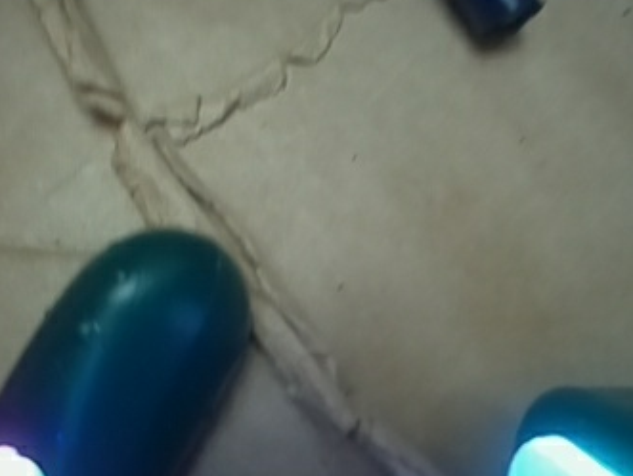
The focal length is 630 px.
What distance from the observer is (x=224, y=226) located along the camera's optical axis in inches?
5.12

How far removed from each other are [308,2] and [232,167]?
1.68 inches

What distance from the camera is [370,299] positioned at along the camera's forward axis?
13.3 cm

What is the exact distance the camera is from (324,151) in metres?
0.138

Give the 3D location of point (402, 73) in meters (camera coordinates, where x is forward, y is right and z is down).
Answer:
(0.143, 0.020, -0.037)

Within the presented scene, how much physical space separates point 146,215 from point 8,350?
0.039m

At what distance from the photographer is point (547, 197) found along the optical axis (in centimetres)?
14.2

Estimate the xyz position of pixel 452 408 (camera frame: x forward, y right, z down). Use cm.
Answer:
(13.0, 2.8, 3.4)

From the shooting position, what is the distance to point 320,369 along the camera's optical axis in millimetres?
128

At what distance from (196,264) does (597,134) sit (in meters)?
0.096

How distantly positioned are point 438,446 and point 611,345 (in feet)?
0.141

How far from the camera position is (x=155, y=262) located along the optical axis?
0.103 m

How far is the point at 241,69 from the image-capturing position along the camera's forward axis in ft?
0.452

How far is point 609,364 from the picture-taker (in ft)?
0.447

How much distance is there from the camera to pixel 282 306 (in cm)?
12.9

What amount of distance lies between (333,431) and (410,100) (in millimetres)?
73

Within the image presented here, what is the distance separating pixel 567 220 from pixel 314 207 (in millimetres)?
55

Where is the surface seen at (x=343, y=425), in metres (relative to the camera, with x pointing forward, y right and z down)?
(0.127, 0.005, 0.037)
